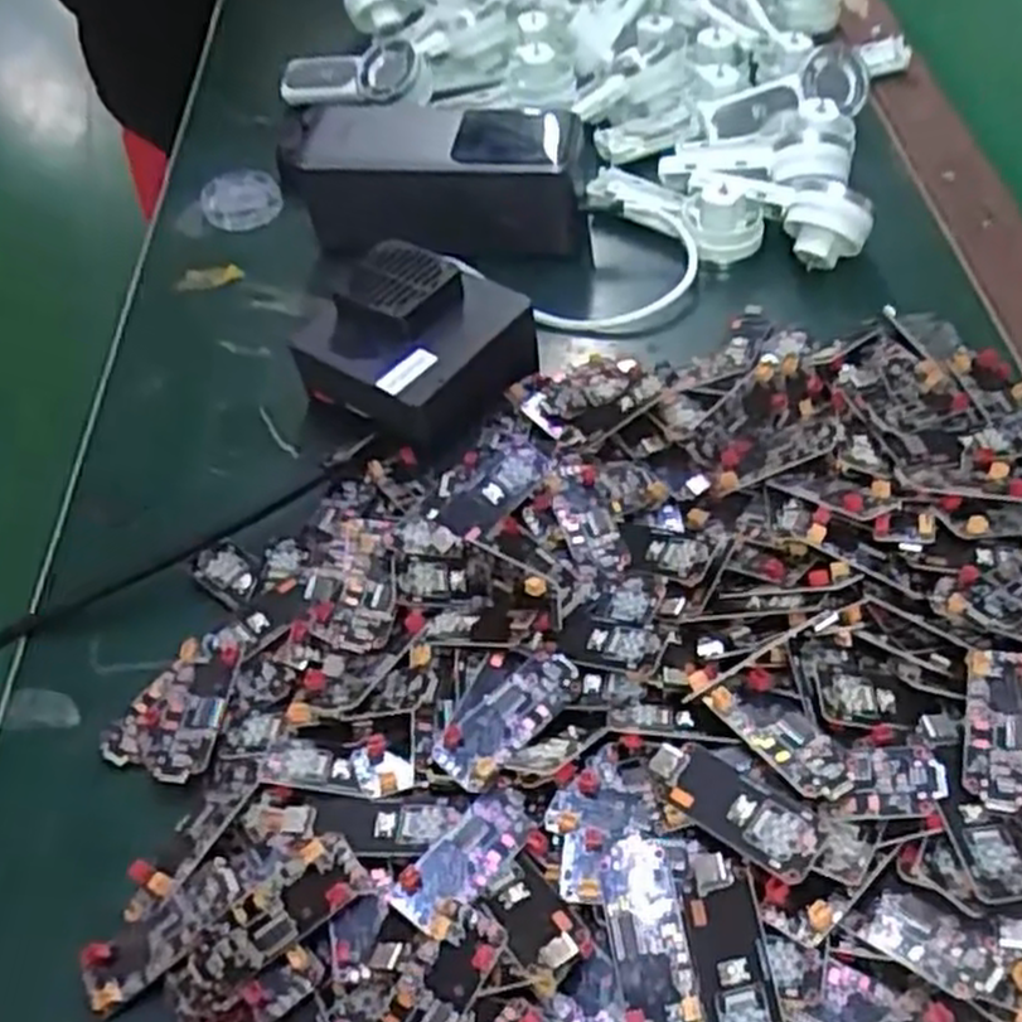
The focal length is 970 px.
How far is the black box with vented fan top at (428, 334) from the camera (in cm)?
39.8
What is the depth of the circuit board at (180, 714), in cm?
31.8
